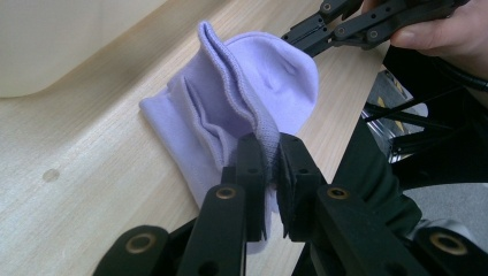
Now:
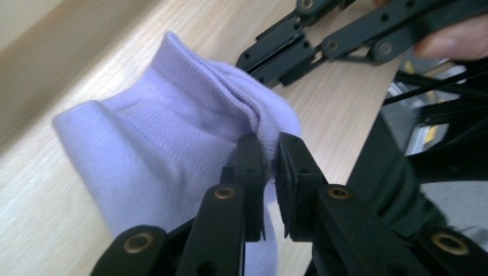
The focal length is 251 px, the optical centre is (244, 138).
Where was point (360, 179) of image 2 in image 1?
[351, 166]
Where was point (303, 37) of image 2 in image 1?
[323, 26]
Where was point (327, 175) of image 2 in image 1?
[332, 141]
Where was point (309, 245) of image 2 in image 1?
hidden
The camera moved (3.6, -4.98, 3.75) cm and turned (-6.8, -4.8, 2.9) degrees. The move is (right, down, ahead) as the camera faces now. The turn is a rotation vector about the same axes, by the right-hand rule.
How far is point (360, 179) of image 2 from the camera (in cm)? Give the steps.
Match in image 1: (351, 166)
Lens distortion: small
Without the rotation = (351, 166) rotated by (6.8, 4.8, -2.9) degrees = (377, 130)
Parallax in y = 130 - 179 = -49 px
Pixels from centre = 130 - 138 = -8 px
Depth = (focal length * move down - pixels from centre * move ahead) / parallax = (251 * (-4.98) - (-8) * 3.75) / (-49) = (-1249.98 - (-30)) / (-49) = -1219.98 / (-49) = 24.9 cm
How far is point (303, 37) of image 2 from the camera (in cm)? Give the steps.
Match in image 1: (323, 26)
Lens distortion: small
Without the rotation = (323, 26) rotated by (6.8, 4.8, -2.9) degrees = (346, -21)
Parallax in y = -21 - 37 = -58 px
Pixels from centre = -21 - 138 = -159 px
Depth = (focal length * move down - pixels from centre * move ahead) / parallax = (251 * (-4.98) - (-159) * 3.75) / (-58) = (-1249.98 - (-596.25)) / (-58) = -653.73 / (-58) = 11.3 cm
